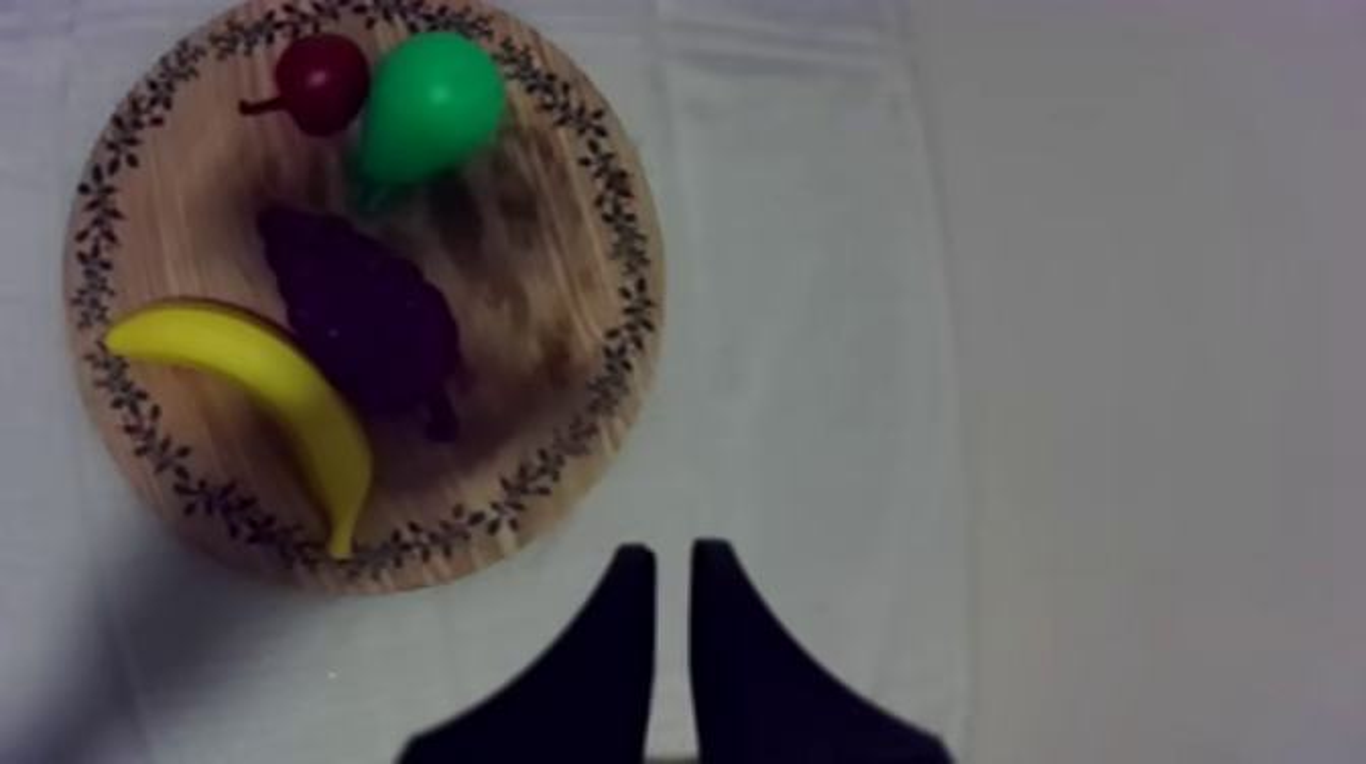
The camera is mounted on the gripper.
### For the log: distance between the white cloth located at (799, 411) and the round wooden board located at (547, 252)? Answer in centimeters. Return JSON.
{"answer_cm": 17.7}

